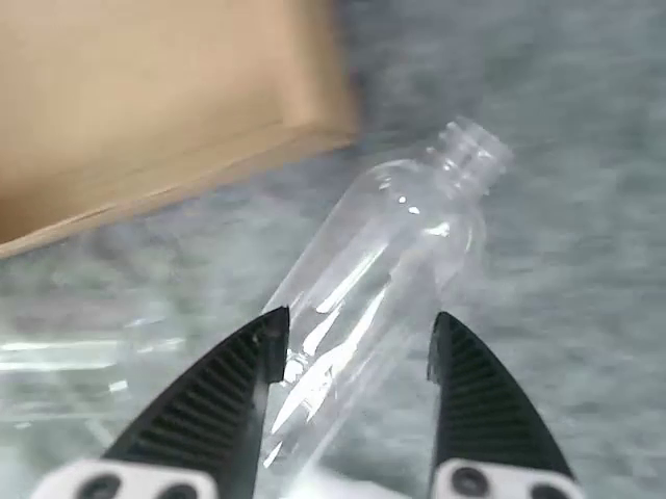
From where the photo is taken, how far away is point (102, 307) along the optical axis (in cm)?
18.0

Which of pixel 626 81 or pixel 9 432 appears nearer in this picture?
pixel 626 81

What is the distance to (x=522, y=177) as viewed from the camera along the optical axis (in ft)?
0.454

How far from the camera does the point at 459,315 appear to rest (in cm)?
15.1

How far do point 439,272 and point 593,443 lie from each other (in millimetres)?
74

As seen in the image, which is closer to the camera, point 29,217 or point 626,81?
point 626,81

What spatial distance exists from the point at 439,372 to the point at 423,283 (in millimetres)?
44

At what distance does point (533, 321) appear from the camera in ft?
0.481

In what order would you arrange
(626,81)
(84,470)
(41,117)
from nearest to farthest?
(84,470), (626,81), (41,117)

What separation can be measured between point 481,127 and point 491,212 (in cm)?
2.5

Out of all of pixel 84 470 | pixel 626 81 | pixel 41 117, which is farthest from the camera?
pixel 41 117

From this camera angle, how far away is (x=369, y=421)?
16.6 cm

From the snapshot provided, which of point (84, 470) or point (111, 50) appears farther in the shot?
point (111, 50)

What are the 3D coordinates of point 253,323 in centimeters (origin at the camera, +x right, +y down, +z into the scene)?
(-2.3, 1.9, 12.3)

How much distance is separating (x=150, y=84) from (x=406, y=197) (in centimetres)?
10.3

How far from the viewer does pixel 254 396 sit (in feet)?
0.329

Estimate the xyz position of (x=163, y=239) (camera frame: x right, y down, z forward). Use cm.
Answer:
(-6.3, -0.4, 16.7)

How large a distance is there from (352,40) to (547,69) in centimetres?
5.6

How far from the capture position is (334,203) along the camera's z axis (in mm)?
152

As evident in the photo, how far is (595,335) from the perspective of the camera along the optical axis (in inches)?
5.65

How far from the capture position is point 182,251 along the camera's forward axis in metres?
0.167

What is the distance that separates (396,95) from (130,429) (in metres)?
0.111

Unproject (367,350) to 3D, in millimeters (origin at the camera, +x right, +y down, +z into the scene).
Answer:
(9, 34, 160)
